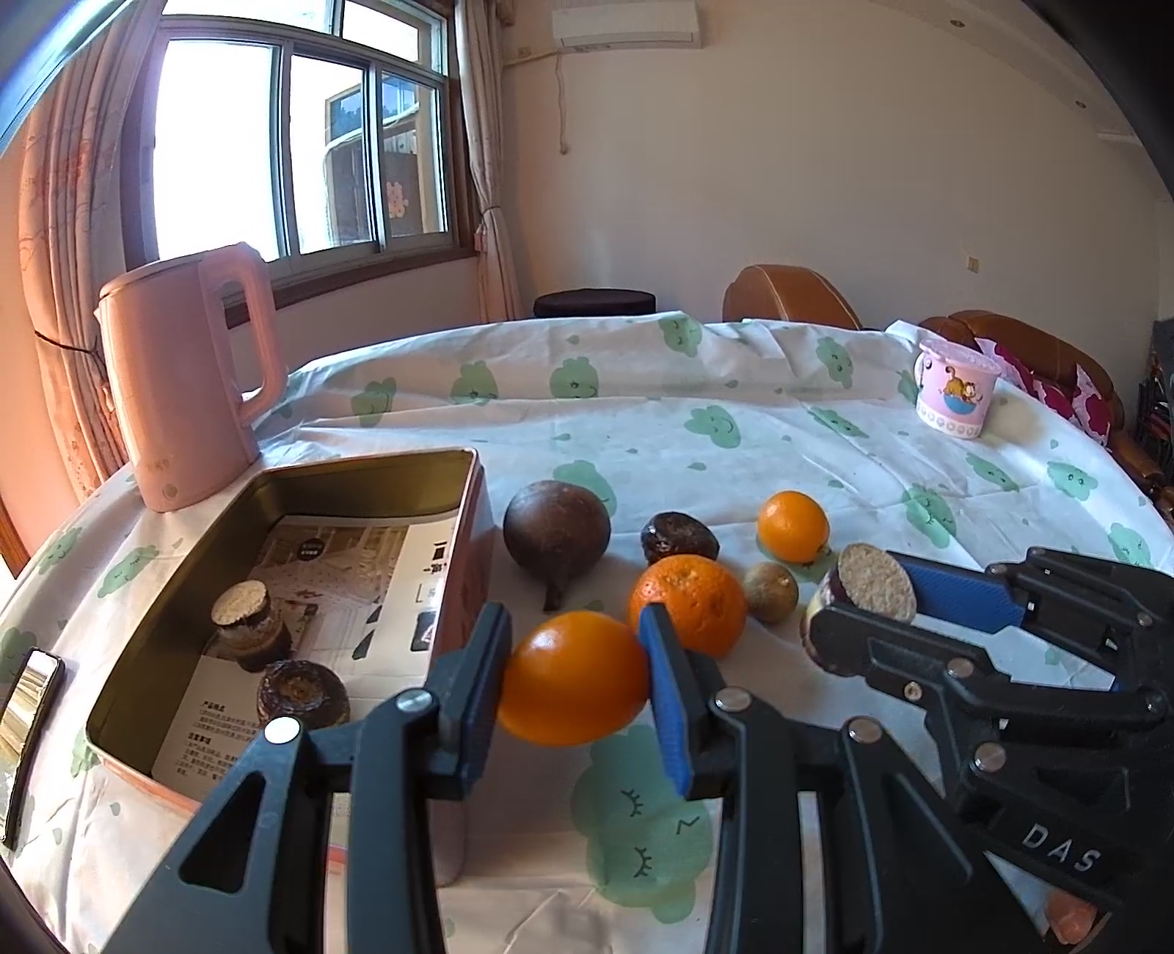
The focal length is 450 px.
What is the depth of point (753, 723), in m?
0.070
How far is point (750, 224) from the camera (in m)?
1.972
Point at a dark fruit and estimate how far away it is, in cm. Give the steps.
Pixel: (556, 528)
Opposite edges: (510, 503), (590, 569)
Apparent size = √((590 - 510)² + (569 - 503)²) = 104 px
True size ≈ 4.6 cm
Depth = focal length × true size / apparent size = 450 × 4.6 / 104 = 19.9 cm
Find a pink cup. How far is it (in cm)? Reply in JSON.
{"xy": [952, 402], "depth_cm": 33.0}
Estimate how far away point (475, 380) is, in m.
0.398
